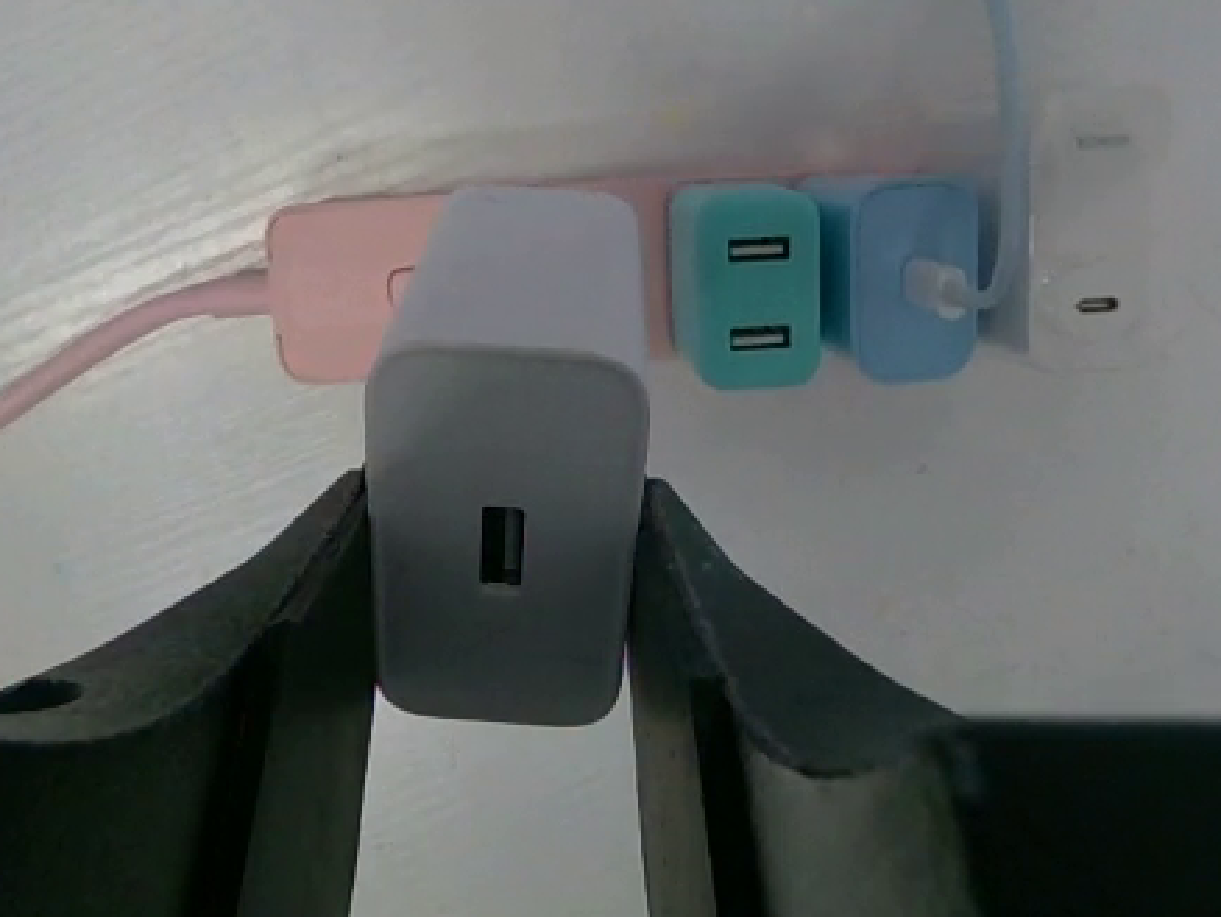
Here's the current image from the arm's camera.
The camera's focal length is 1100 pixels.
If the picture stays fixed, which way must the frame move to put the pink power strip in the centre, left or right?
left
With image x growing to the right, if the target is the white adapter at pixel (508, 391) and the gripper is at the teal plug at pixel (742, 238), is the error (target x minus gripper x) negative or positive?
negative
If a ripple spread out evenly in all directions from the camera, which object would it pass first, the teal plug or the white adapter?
the white adapter
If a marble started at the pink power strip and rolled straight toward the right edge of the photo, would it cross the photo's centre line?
yes
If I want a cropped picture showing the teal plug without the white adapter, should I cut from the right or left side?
left
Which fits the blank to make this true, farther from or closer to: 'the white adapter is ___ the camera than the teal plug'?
closer to
